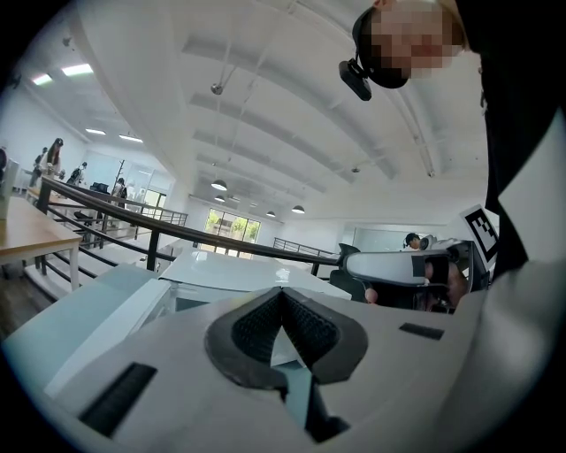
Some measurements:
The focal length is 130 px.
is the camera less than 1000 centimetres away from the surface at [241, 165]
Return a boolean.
true
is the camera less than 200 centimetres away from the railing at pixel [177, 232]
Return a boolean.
true
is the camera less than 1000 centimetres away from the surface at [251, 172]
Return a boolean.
true
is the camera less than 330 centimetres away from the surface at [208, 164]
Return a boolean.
false
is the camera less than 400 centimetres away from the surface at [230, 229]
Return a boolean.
false
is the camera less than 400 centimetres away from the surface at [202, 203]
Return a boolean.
false
